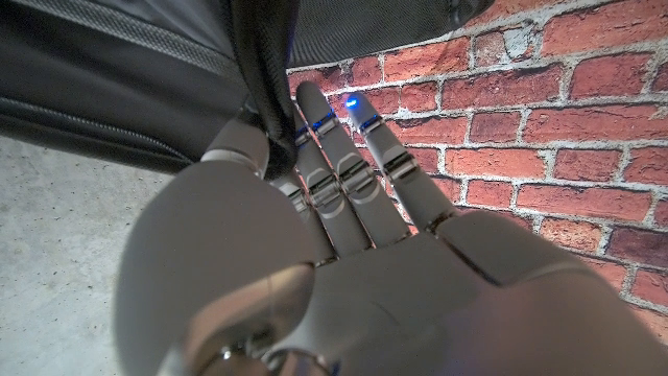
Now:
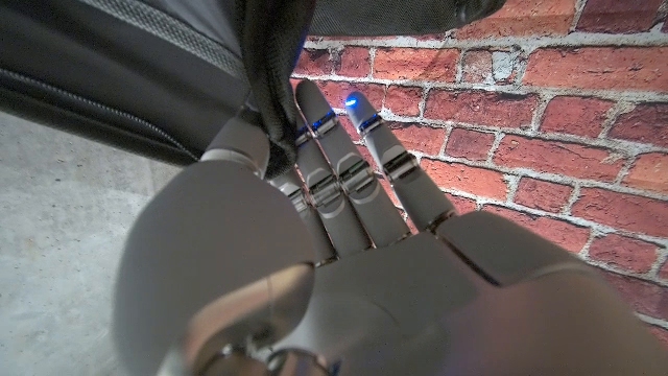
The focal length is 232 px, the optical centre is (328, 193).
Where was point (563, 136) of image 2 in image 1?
[598, 99]
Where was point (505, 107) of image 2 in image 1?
[527, 82]
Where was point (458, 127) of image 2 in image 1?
[480, 112]
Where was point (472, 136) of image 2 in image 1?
[496, 118]
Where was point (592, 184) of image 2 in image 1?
[643, 144]
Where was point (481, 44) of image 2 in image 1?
[490, 27]
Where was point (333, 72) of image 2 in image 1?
[346, 85]
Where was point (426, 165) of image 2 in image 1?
[452, 156]
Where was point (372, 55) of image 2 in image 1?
[381, 62]
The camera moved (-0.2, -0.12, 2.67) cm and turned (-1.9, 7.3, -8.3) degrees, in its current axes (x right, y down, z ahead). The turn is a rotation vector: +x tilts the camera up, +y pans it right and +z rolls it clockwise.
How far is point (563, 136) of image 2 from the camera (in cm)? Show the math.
Match in image 1: (598, 99)
Lens distortion: small, but non-square pixels can throw off triangulation
Depth by eye ≈ 41.8 cm
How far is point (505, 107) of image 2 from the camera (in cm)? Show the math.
Match in image 1: (527, 82)
Lens distortion: small, but non-square pixels can throw off triangulation
Depth by eye ≈ 44.4 cm
